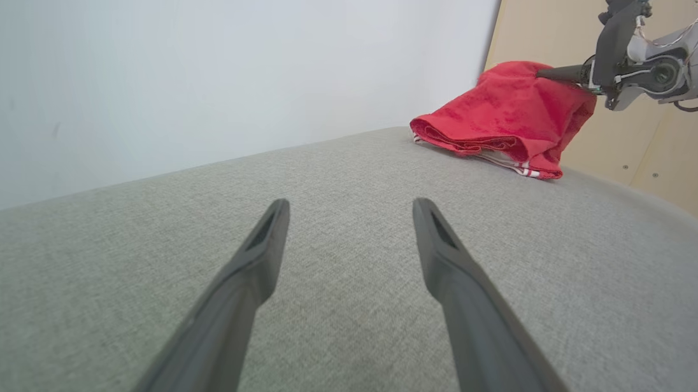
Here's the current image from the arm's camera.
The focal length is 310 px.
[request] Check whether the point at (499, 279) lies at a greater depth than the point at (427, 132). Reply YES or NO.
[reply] NO.
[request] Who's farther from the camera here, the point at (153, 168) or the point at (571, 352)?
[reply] The point at (153, 168).
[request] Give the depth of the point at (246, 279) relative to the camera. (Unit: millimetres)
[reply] About 76 mm.
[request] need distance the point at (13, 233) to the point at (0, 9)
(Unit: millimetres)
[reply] About 282 mm.
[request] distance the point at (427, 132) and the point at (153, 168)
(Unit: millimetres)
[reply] About 397 mm.
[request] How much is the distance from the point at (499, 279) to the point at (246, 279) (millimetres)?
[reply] About 148 mm.
